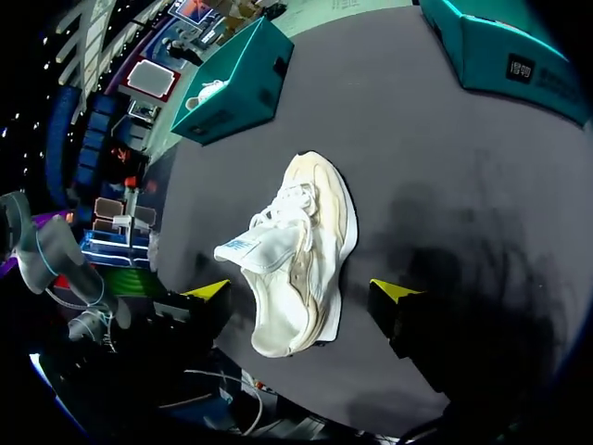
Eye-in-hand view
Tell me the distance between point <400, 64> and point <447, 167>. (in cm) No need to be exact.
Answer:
22 centimeters
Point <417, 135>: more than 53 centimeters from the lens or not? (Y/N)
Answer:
N
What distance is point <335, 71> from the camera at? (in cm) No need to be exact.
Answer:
33 centimeters
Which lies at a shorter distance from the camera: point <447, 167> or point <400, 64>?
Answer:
point <447, 167>
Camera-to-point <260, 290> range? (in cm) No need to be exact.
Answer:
24 centimeters
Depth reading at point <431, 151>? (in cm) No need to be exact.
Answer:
22 centimeters
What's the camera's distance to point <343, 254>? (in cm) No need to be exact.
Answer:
25 centimeters
